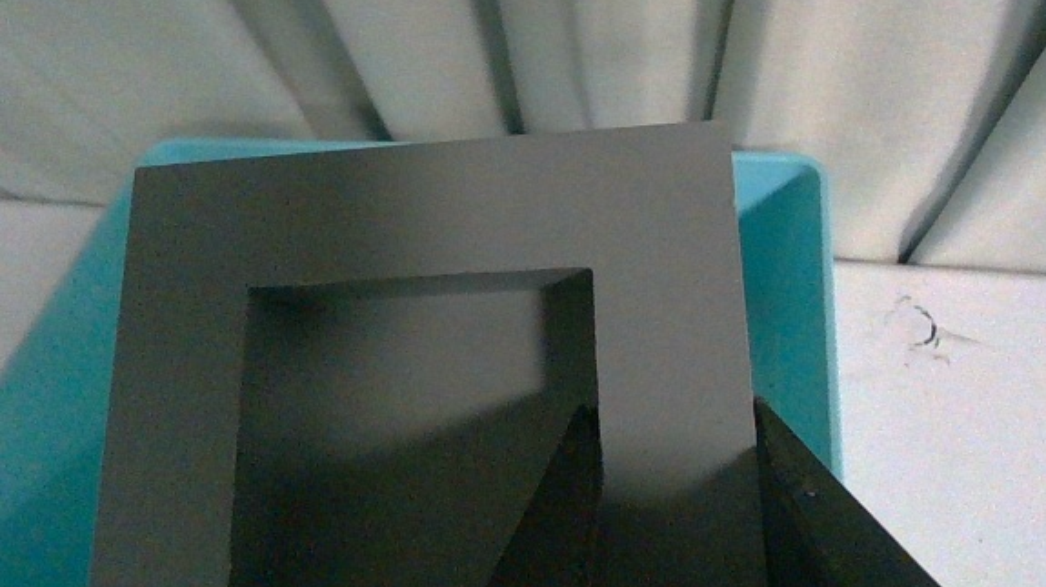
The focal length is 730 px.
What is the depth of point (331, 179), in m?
0.101
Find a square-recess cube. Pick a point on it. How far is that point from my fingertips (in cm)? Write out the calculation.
Where the fingertips would meet: pixel (639, 422), depth: about 10.0 cm
Square-recess cube: pixel (366, 337), depth: about 11.0 cm
Ahead = object depth - fingertip depth = 11.0 - 10.0 = 1.0 cm
Right of the fingertips: about -4.1 cm
Down from the fingertips: about -1.1 cm
Total distance = sqrt(ahead^2 + right^2 + down^2) = sqrt(1.0^2 + (-4.1)^2 + (-1.1)^2) = 4.4 cm
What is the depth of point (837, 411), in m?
0.239
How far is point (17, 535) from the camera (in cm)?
28.8
